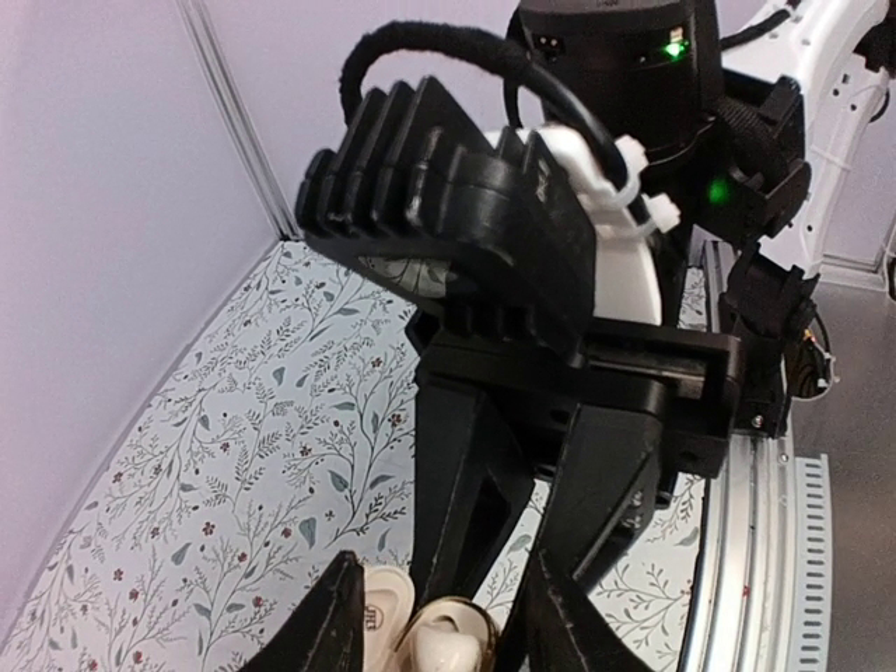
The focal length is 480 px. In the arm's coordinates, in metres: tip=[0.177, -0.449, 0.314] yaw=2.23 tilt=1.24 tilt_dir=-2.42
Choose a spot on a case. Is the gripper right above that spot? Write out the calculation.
Case: at (448, 644)
Going straight down, the gripper lands at: (457, 589)
Error right in the image: about 0.000 m
Error up in the image: about -0.015 m
Image right, in the arm's axes = (cos(yaw), sin(yaw)) = (cos(2.23), sin(2.23)) = (-0.612, 0.790)
Image up, in the arm's axes = (-sin(yaw), cos(yaw)) = (-0.790, -0.612)
Move = error right * image right + error up * image up = 0.000 * (-0.612, 0.790) + (-0.015) * (-0.790, -0.612) = (0.012, 0.009) m
Target = tip + move = (0.177, -0.449) + (0.012, 0.009) = (0.189, -0.440) m
Distance to move = sqrt(0.012^2 + 0.009^2) = 0.015 m
Lined up (within 0.02 m)? 0.015 < 0.02, so yes
